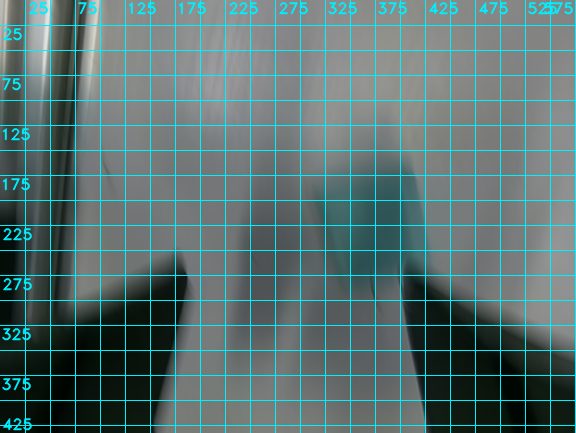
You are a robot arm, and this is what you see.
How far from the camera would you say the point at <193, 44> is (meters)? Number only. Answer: 0.18
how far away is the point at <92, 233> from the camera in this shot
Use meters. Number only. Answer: 0.21
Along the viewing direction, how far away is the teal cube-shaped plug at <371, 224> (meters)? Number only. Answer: 0.18
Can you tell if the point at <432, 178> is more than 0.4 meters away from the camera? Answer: no
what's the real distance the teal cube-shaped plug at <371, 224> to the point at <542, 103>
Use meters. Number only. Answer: 0.09
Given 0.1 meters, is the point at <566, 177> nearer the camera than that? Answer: no
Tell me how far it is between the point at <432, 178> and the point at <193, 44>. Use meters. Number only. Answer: 0.12
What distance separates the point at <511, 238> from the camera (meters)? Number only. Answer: 0.20
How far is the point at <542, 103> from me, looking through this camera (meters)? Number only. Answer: 0.18
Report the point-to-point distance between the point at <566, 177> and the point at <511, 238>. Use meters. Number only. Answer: 0.04
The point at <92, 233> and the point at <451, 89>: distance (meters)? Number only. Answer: 0.18
